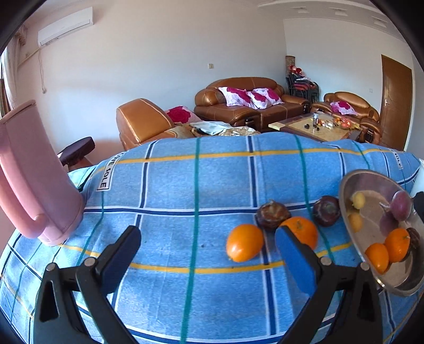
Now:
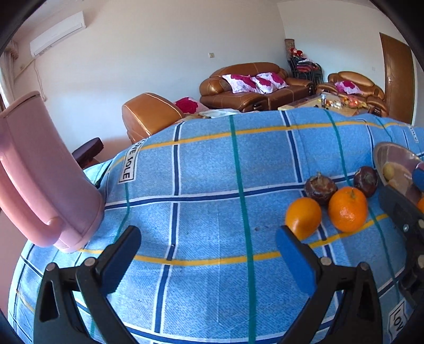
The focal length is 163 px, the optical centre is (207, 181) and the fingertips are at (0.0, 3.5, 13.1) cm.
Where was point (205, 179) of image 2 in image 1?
[167, 196]
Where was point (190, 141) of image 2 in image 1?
[159, 161]
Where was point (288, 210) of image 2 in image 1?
[230, 234]
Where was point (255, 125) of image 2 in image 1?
[218, 149]
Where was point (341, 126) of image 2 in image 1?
[309, 154]
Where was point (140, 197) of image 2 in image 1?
[112, 205]
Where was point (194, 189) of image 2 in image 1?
[156, 204]
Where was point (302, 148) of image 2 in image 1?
[262, 174]
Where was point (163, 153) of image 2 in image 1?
[135, 168]
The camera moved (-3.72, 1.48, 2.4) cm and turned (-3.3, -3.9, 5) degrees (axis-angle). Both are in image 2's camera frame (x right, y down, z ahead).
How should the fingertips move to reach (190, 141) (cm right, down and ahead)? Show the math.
In image 1: (159, 161)
Lens distortion: too large to triangulate
Estimated depth ≈ 21.6 cm
Right of the camera = (x − centre x) × depth ÷ focal length = (190 − 207) × 21.6 ÷ 163 = -2.3 cm
Down from the camera = (y − centre y) × depth ÷ focal length = (141 − 181) × 21.6 ÷ 163 = -5.3 cm
From the fingertips = (right, down, depth) − fingertips = (-2.3, -5.3, 21.6) − (0.0, 3.5, 13.1) = (-2.3, -8.8, 8.5) cm
Would the fingertips close on that exact spot? no
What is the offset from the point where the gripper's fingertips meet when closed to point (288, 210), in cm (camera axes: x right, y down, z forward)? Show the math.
In image 1: (230, 234)
Lens distortion: too large to triangulate
Estimated depth ≈ 13.6 cm
Right of the camera ≈ 7.5 cm
Down from the camera ≈ 2.8 cm
From the fingertips = (right, down, depth) − fingertips = (7.5, 2.8, 13.6) − (0.0, 3.5, 13.1) = (7.5, -0.7, 0.5) cm
Would the fingertips close on that exact spot? no
